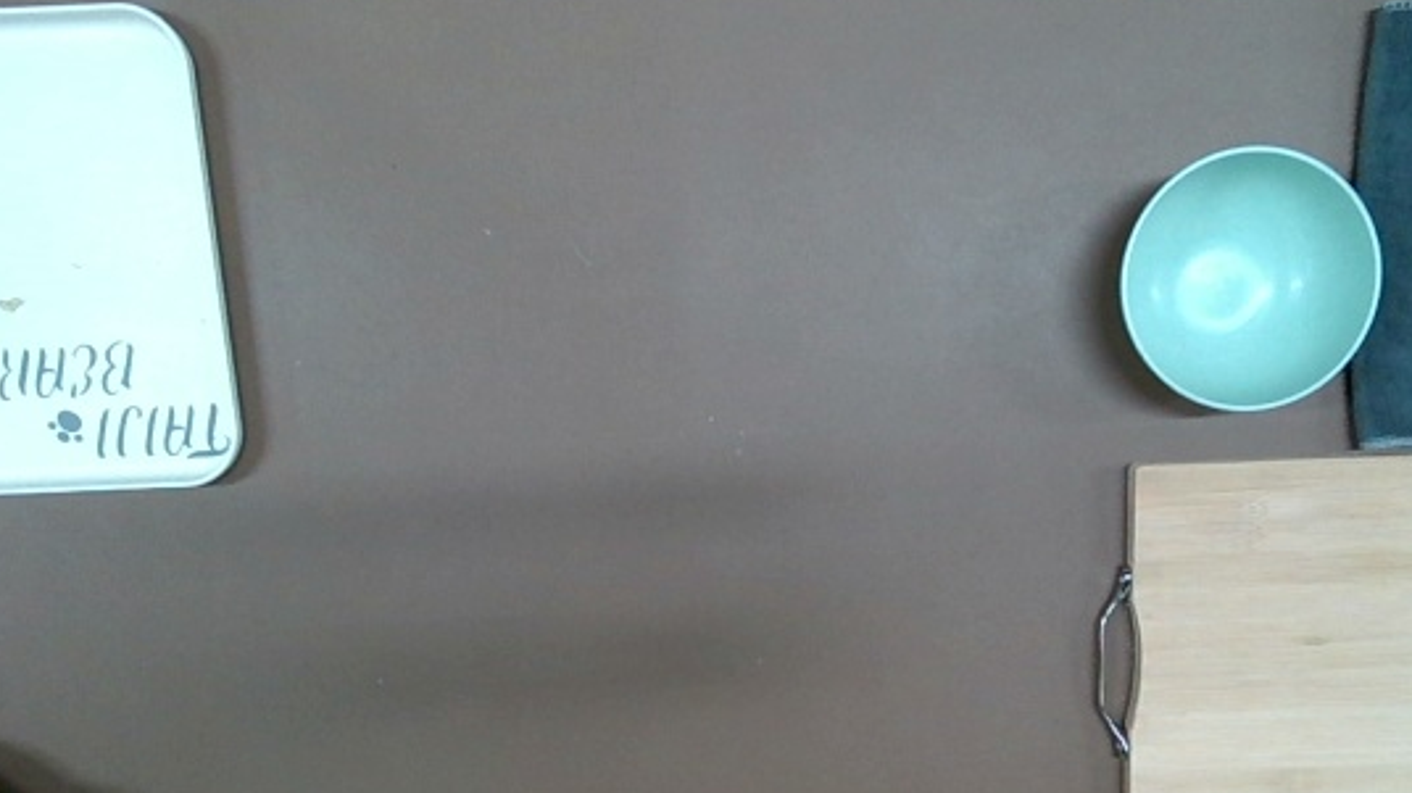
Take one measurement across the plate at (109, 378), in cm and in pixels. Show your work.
True span ≈ 26.9 cm
Opposite edges: (96, 6), (114, 488)
Span in pixels = sqrt((114 - 96)^2 + (488 - 6)^2) = 482 px
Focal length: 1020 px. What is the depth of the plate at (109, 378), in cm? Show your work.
Distance from the camera = focal length * true span / span in pixels = 1020 * 26.9 / 482 = 56.9 cm
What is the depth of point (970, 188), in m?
0.567
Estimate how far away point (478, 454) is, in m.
0.595
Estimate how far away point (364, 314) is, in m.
0.584
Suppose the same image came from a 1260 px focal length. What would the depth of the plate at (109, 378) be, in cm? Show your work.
Distance from the camera = focal length * true span / span in pixels = 1260 * 26.9 / 482 = 70.3 cm
